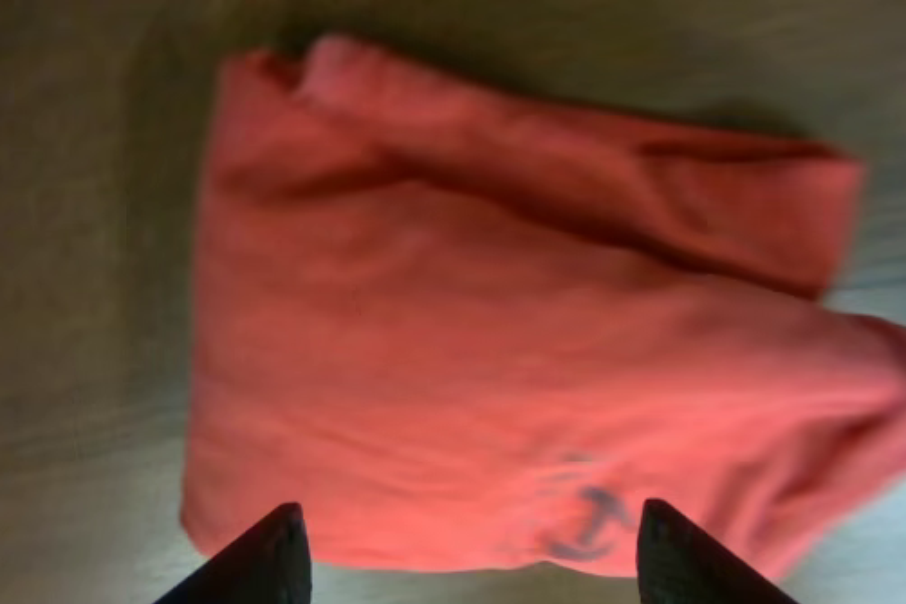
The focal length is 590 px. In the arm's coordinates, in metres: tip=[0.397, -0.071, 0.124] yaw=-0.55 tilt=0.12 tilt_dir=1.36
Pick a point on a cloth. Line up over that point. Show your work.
Cloth: at (522, 343)
Spot straight below the gripper: (488, 317)
Gap right in the picture ≈ 0.011 m
Gap up in the picture ≈ -0.008 m
Picture right, in the arm's axes = (cos(yaw), sin(yaw)) = (cos(-0.55), sin(-0.55)) = (0.853, -0.523)
Picture up, in the arm's axes = (-sin(yaw), cos(yaw)) = (0.523, 0.853)
Move = gap right * picture right + gap up * picture up = 0.011 * (0.853, -0.523) + (-0.008) * (0.523, 0.853) = (0.005, -0.013) m
Target = tip + move = (0.397, -0.071) + (0.005, -0.013) = (0.402, -0.084) m
Length of the move = sqrt(0.005^2 + (-0.013)^2) = 0.014 m
Lined up before the move (within 0.02 m)? 0.014 < 0.02, so yes
